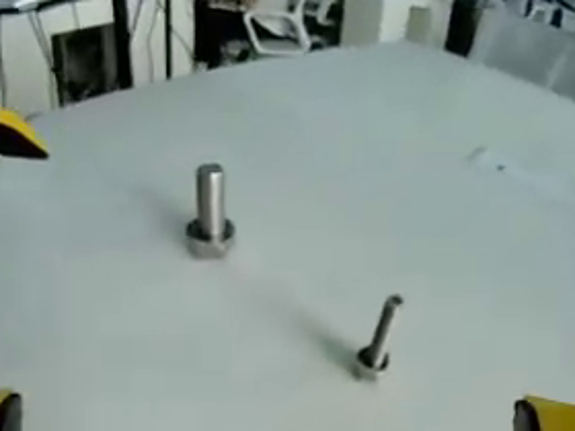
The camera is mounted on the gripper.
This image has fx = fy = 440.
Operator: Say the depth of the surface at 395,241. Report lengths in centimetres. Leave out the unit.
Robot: 34.2
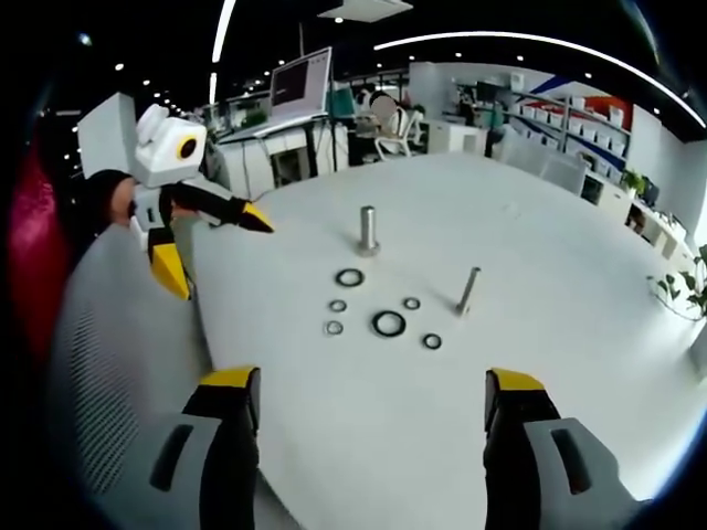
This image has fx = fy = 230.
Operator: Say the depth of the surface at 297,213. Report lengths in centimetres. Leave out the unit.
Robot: 42.9
